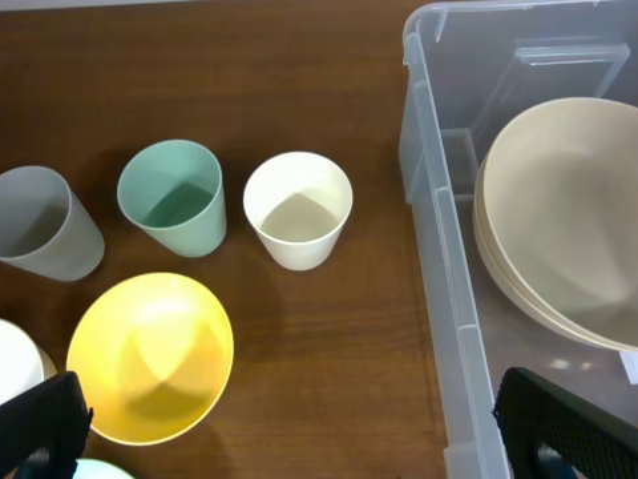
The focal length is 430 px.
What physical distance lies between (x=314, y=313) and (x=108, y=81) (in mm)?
343

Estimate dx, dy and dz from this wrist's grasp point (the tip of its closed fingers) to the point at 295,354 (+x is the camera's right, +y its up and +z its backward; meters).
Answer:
(-0.013, -0.059, -0.252)

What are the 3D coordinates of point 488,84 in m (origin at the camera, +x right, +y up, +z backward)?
(0.142, 0.130, -0.369)

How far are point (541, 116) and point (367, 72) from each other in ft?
0.626

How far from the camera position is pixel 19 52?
18.87 inches

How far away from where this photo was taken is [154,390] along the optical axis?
330 millimetres

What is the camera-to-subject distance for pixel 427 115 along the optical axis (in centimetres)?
27.1

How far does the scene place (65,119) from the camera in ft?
1.447

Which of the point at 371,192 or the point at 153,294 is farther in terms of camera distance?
the point at 371,192

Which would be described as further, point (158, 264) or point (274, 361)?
point (158, 264)

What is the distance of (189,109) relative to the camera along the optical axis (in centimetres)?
44.7

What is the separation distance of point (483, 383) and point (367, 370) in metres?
0.150

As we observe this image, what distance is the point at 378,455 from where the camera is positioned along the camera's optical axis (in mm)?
318

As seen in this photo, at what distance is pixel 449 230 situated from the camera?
241 mm

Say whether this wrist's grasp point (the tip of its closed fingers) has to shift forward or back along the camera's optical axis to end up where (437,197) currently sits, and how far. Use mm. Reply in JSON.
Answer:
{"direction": "forward", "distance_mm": 156}

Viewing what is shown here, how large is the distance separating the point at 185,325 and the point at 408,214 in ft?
0.718

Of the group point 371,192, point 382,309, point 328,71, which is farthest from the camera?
point 328,71

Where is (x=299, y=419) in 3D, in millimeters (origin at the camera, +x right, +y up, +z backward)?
(-15, -137, -327)

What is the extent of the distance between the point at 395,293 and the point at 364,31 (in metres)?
0.309

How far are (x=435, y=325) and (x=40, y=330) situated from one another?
330 millimetres

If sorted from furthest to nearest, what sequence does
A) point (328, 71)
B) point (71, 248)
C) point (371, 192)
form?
point (328, 71), point (371, 192), point (71, 248)

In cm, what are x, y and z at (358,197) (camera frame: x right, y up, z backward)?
(3.6, 3.9, -40.5)

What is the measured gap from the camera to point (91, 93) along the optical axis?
455 millimetres

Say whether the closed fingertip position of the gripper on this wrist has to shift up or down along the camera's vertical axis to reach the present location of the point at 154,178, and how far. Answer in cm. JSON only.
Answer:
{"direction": "up", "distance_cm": 8.3}

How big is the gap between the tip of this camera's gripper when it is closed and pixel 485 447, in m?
0.140

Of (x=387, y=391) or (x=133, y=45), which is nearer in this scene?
(x=387, y=391)

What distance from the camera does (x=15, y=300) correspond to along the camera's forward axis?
36.1 centimetres
